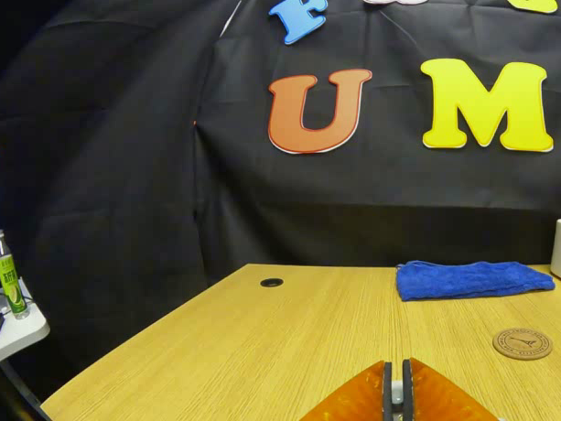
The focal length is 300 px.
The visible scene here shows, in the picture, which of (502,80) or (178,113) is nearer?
(502,80)

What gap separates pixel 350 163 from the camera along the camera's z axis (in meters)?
0.757

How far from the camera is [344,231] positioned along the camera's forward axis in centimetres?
76.5

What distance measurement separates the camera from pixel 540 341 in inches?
9.33

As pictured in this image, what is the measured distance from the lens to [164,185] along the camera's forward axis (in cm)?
87.3

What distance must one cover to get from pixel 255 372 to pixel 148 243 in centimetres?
63.7

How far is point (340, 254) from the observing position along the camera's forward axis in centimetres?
77.9

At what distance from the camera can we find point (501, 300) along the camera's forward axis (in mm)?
400

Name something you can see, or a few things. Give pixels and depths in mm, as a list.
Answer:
- round coaster (521, 343): 250 mm

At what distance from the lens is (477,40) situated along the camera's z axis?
575 millimetres

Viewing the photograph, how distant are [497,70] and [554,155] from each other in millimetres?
311

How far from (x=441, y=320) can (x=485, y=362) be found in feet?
0.458

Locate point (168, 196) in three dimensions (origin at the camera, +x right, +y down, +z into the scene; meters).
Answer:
(-0.362, -0.059, 0.884)

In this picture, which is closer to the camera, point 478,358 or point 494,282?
point 478,358

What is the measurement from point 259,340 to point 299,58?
0.910 metres

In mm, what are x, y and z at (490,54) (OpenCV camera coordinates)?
(507, -536, 556)

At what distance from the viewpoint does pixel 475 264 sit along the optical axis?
0.563m

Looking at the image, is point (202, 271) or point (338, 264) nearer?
point (338, 264)
